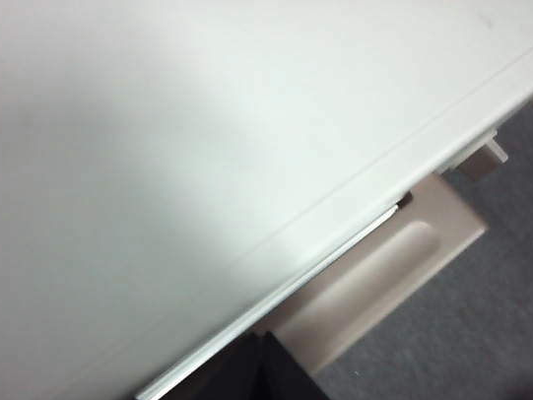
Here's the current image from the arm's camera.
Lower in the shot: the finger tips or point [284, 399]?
point [284, 399]
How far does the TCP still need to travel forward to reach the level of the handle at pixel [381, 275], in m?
0.018 metres
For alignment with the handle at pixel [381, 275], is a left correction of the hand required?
no
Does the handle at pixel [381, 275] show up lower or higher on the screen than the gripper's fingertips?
higher
